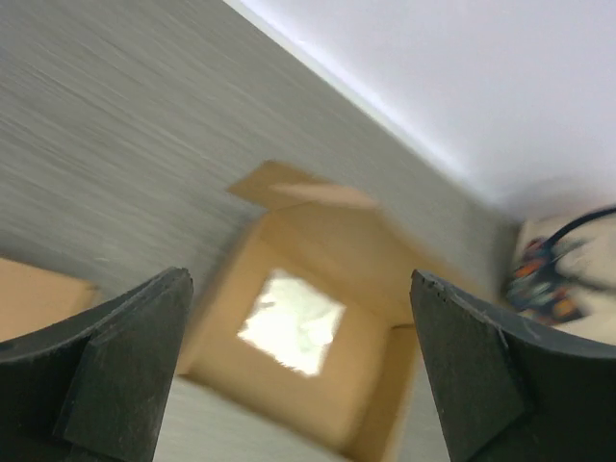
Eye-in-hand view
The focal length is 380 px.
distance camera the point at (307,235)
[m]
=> 0.419 m
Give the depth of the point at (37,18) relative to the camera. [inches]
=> 15.1 in
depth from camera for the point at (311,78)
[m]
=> 0.557 m
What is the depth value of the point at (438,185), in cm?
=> 65.6 cm
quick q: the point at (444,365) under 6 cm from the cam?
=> no
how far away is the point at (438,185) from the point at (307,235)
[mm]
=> 338 mm
